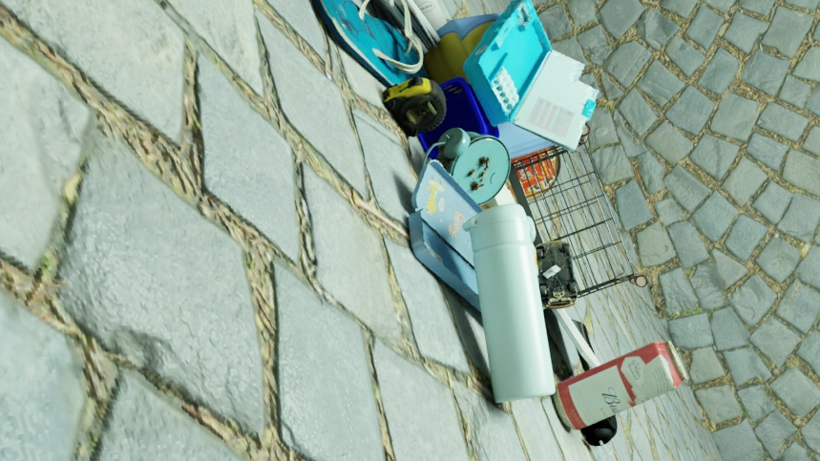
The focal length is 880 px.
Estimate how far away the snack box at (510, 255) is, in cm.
114.3
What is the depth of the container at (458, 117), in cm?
114.1
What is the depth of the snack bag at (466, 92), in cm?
127.4
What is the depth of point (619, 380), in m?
1.117
